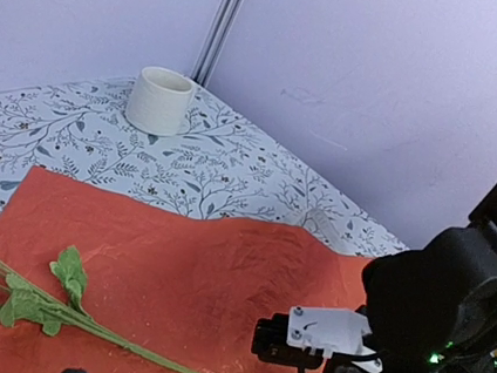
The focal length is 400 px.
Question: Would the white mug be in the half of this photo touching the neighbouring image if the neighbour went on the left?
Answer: yes

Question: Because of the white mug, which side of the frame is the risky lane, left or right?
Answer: left

